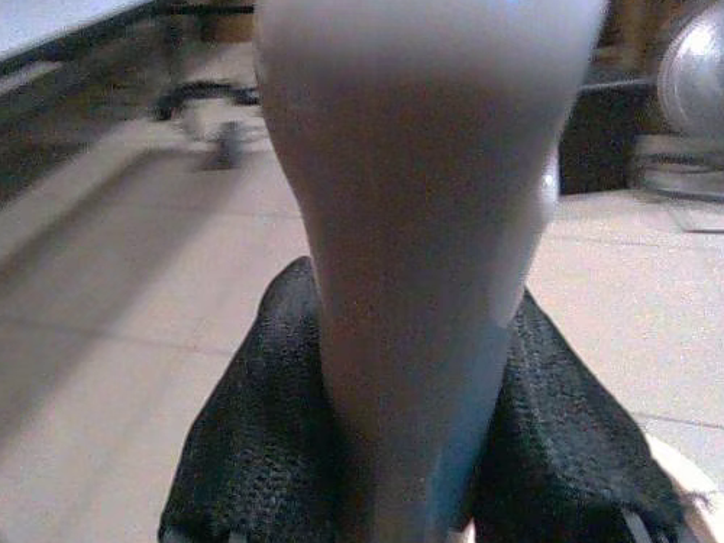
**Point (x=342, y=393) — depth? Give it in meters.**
0.062

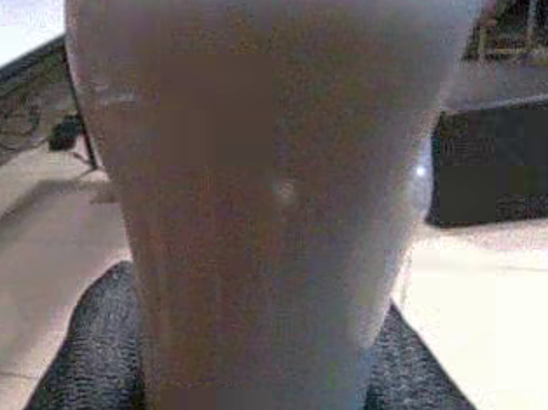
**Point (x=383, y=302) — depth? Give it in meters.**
0.059

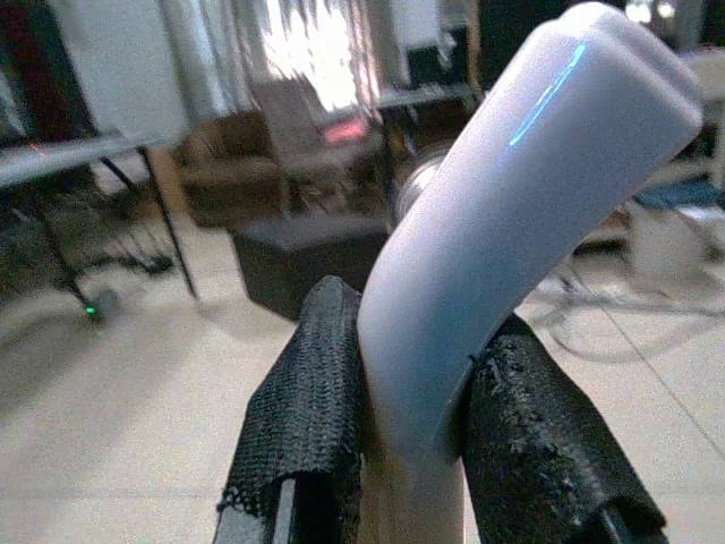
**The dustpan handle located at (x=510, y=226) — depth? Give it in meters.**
0.065

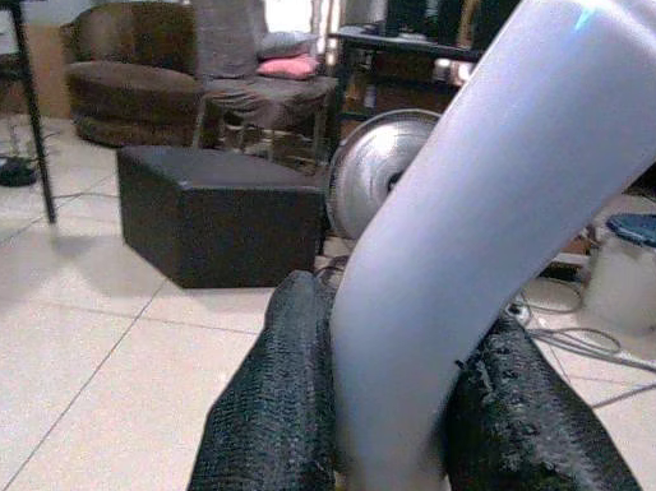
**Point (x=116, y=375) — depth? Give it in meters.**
1.005

